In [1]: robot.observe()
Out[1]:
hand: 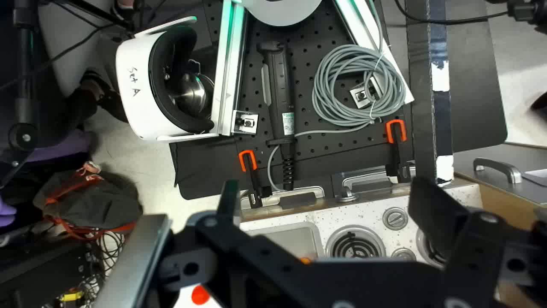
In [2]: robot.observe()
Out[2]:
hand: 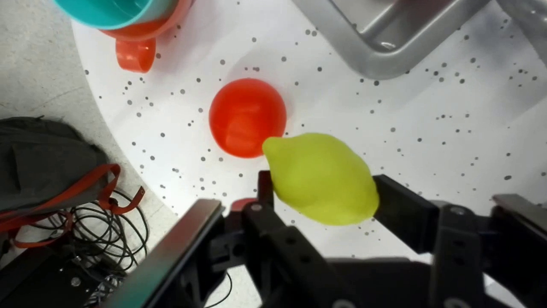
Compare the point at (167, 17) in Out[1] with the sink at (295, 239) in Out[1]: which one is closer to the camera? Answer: the point at (167, 17) in Out[1]
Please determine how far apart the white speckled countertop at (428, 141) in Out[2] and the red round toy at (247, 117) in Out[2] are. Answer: 4.8 inches
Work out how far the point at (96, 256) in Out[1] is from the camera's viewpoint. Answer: 58.1 inches
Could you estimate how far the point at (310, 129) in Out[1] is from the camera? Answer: 21.5 inches
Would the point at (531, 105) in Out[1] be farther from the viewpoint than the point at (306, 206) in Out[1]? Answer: yes
